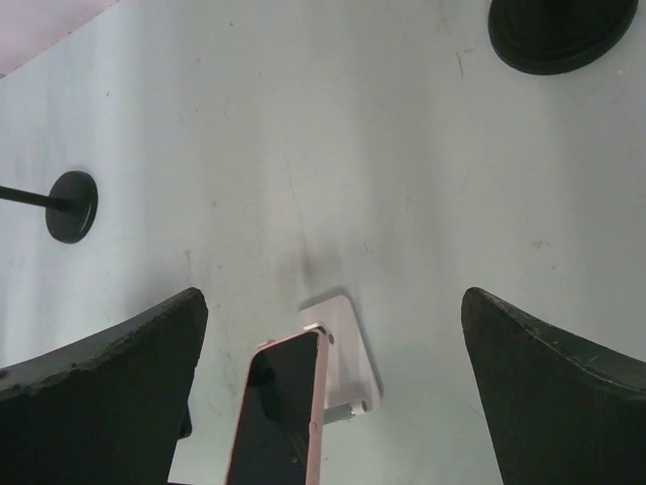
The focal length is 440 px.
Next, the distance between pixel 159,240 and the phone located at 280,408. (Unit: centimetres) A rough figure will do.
roughly 34 centimetres
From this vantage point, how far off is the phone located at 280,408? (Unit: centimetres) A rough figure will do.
About 31 centimetres from the camera.
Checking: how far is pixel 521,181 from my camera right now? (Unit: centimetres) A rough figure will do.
About 36 centimetres.
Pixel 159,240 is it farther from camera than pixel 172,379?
yep
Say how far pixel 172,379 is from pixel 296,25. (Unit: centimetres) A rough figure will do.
I'd say 48 centimetres.
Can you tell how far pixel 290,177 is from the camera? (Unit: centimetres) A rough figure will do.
The depth is 48 centimetres.
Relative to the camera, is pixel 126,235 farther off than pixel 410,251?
yep
